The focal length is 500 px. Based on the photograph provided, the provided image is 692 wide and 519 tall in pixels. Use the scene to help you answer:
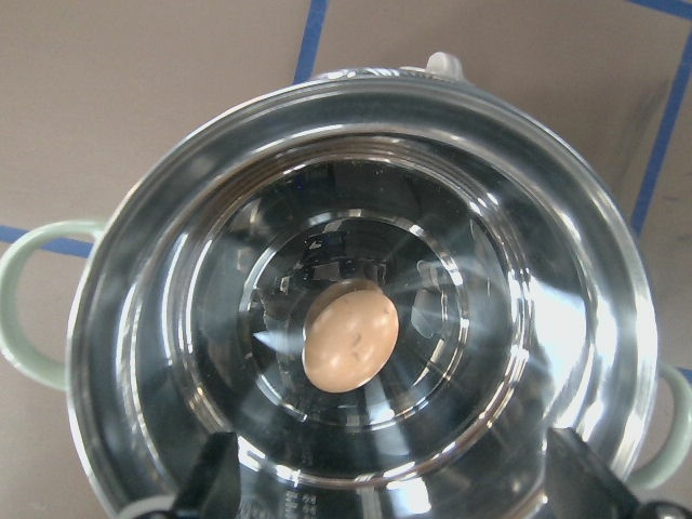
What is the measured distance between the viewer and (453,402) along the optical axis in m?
0.309

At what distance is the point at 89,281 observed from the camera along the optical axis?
196mm

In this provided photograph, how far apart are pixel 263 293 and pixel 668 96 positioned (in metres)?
0.329

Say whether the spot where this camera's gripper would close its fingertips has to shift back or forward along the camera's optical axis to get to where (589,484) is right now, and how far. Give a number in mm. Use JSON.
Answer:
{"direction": "back", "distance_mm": 42}

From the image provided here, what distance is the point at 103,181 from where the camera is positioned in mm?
351

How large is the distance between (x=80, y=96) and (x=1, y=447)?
0.266 m

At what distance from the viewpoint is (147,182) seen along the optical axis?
0.200 metres

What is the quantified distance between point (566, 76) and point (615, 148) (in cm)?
6.6

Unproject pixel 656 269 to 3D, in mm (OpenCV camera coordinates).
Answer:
(240, 9, 391)

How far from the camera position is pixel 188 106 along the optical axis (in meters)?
0.347

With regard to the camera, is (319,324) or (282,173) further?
(319,324)

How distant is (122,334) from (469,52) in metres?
0.293

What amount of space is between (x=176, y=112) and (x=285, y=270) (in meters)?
0.144

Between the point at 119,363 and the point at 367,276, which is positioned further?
the point at 367,276

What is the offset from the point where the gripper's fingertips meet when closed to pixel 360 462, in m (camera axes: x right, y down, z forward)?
(-0.006, 0.060, 0.131)

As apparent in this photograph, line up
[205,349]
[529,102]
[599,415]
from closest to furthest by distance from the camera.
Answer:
1. [599,415]
2. [205,349]
3. [529,102]

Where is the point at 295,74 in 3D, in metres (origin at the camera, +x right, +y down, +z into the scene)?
(-0.038, -0.129, 0.349)

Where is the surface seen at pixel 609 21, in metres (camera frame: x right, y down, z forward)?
(0.187, -0.171, 0.359)

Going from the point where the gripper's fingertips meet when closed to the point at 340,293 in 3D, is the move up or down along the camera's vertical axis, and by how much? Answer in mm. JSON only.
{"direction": "up", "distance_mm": 38}

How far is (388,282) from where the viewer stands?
1.024 ft

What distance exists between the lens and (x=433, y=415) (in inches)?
12.12

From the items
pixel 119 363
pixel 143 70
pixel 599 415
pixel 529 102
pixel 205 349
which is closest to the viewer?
pixel 119 363

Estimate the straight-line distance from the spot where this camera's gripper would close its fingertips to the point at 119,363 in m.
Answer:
0.121

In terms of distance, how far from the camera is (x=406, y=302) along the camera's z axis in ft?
1.034

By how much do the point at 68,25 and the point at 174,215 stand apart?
0.702 feet

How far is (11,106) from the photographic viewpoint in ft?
1.111

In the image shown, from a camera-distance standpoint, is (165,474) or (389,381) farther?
(389,381)
